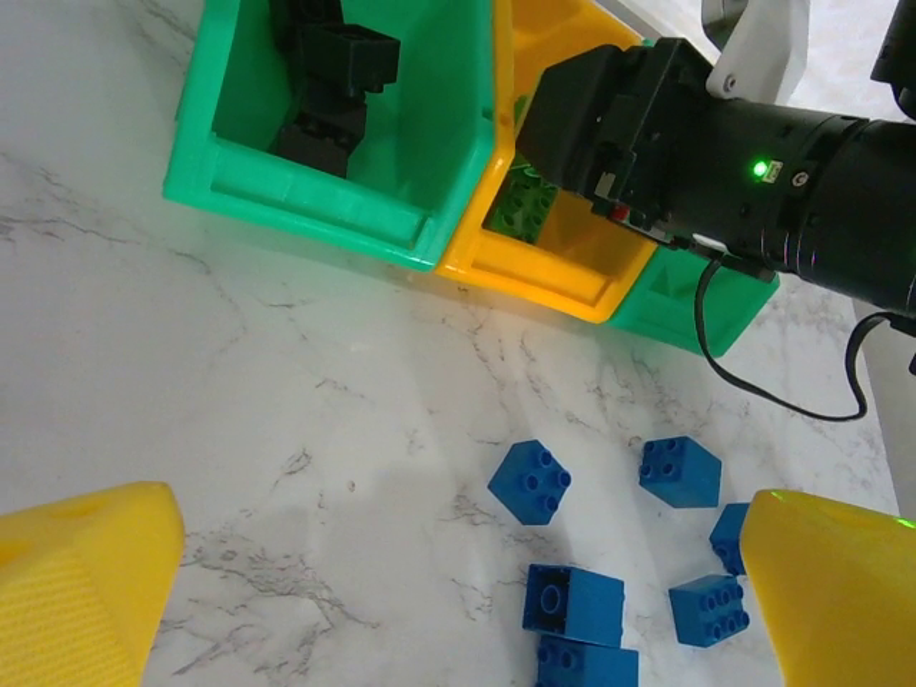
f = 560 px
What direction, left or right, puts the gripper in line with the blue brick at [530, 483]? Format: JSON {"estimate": "right"}
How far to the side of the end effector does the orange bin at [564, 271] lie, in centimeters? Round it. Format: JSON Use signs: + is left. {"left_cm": -5}
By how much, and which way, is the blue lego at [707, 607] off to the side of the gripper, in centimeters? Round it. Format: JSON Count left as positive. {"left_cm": -15}
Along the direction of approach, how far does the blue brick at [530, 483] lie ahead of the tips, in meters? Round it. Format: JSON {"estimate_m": 0.15}
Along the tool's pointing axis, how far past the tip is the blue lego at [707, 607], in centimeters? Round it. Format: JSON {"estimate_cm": 15}
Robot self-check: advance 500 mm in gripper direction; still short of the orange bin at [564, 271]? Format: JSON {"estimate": false}
